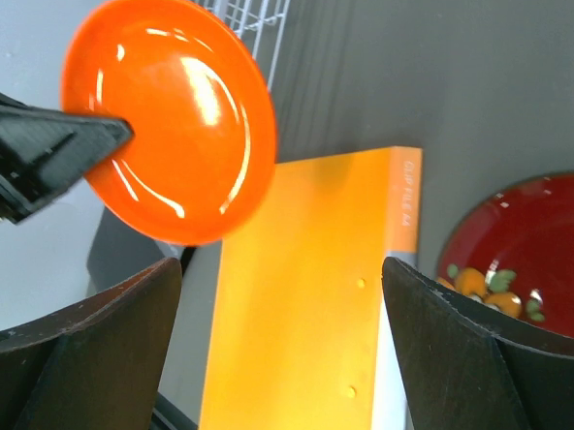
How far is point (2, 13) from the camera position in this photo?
2.198 feet

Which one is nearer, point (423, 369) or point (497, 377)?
point (497, 377)

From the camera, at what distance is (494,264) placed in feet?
0.811

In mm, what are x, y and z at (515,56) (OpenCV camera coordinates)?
(165, -114, 269)

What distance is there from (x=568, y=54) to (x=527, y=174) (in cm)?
8.3

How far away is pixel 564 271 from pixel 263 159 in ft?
0.624

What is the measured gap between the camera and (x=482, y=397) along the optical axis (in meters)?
0.073

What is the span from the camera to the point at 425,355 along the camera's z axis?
0.340 feet

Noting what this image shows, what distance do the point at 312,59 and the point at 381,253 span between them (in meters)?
0.236

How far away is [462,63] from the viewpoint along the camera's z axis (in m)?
0.295

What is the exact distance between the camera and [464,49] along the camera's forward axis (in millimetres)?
296

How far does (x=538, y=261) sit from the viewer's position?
0.759ft

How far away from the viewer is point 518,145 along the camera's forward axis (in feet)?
0.846

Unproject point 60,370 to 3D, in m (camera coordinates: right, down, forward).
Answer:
(-0.042, 0.029, 0.070)

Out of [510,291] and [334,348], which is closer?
[510,291]

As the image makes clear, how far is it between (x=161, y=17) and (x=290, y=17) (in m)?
0.284

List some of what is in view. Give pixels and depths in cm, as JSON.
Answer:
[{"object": "orange plate", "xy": [170, 114], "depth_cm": 24.0}]

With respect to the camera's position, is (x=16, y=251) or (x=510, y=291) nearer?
(x=510, y=291)
